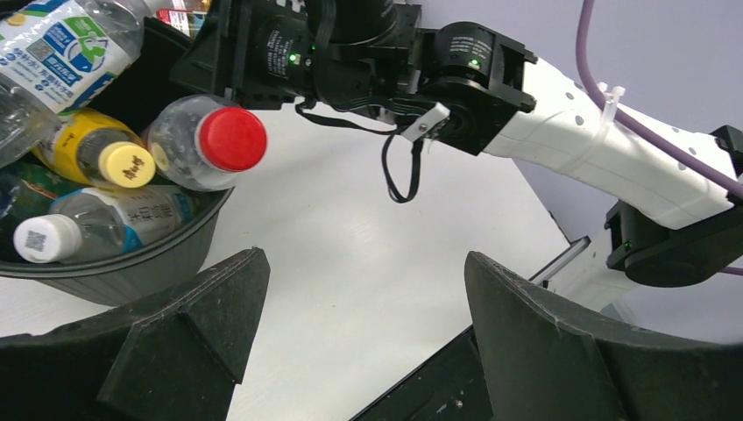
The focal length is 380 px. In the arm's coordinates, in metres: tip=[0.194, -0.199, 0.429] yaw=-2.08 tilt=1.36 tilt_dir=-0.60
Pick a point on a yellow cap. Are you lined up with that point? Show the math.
Yellow cap: pixel (127, 167)
Spot straight below the gripper: (254, 357)
Gap right in the picture ~ -0.125 m
Gap up in the picture ~ 0.089 m
Picture right, in the arm's axes = (cos(yaw), sin(yaw)) = (cos(-2.08), sin(-2.08)) = (-0.487, -0.873)
Picture up, in the arm's axes = (-sin(yaw), cos(yaw)) = (0.873, -0.487)
Move = gap right * picture right + gap up * picture up = -0.125 * (-0.487, -0.873) + 0.089 * (0.873, -0.487) = (0.139, 0.066) m
Goal = tip + move = (0.194, -0.199) + (0.139, 0.066) = (0.333, -0.133) m
Distance to move = sqrt(0.139**2 + 0.066**2) = 0.154 m
Lined up (within 0.02 m)? 0.154 >= 0.02, so no
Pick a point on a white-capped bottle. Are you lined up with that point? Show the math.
White-capped bottle: pixel (102, 223)
Spot straight below the gripper: (254, 357)
Gap right in the picture ~ -0.140 m
Gap up in the picture ~ 0.060 m
Picture right, in the arm's axes = (cos(yaw), sin(yaw)) = (cos(-2.08), sin(-2.08)) = (-0.487, -0.873)
Picture up, in the arm's axes = (-sin(yaw), cos(yaw)) = (0.873, -0.487)
Move = gap right * picture right + gap up * picture up = -0.140 * (-0.487, -0.873) + 0.060 * (0.873, -0.487) = (0.121, 0.093) m
Goal = tip + move = (0.194, -0.199) + (0.121, 0.093) = (0.315, -0.106) m
Distance to move = sqrt(0.121**2 + 0.093**2) = 0.153 m
Lined up (within 0.02 m)? 0.153 >= 0.02, so no
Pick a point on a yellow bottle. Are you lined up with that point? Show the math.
Yellow bottle: pixel (94, 153)
Spot straight below the gripper: (254, 357)
Gap right in the picture ~ -0.153 m
Gap up in the picture ~ 0.104 m
Picture right, in the arm's axes = (cos(yaw), sin(yaw)) = (cos(-2.08), sin(-2.08)) = (-0.487, -0.873)
Picture up, in the arm's axes = (-sin(yaw), cos(yaw)) = (0.873, -0.487)
Move = gap right * picture right + gap up * picture up = -0.153 * (-0.487, -0.873) + 0.104 * (0.873, -0.487) = (0.165, 0.083) m
Goal = tip + move = (0.194, -0.199) + (0.165, 0.083) = (0.359, -0.116) m
Distance to move = sqrt(0.165**2 + 0.083**2) = 0.185 m
Lined up (within 0.02 m)? 0.185 >= 0.02, so no
